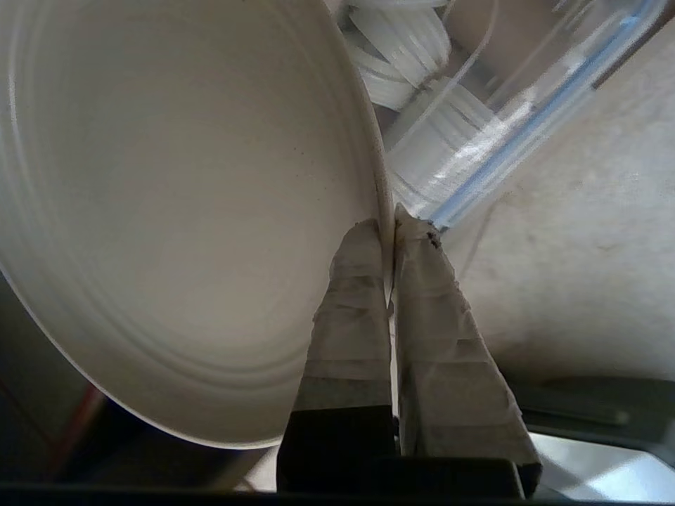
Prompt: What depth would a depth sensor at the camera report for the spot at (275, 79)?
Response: 5.7 inches.

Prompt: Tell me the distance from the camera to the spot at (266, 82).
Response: 5.8 inches.

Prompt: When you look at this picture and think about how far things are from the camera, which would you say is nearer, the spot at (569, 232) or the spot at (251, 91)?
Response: The spot at (251, 91).

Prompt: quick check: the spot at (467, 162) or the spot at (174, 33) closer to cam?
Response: The spot at (174, 33).

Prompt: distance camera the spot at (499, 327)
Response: 28.2 inches.

